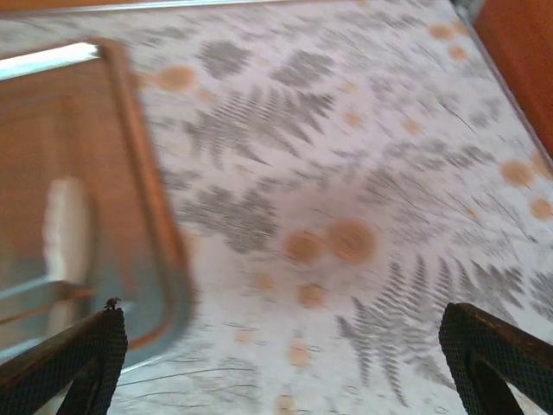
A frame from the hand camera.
How far away does the surface at (178, 400) sit from the point where this was shot? -> 0.220 m
The surface at (188, 156) is less than 0.1 m from camera, true? Return a boolean. -> False
Which of these is closer to the viewer: the surface at (48, 225) or the surface at (49, 328)? -> The surface at (49, 328)
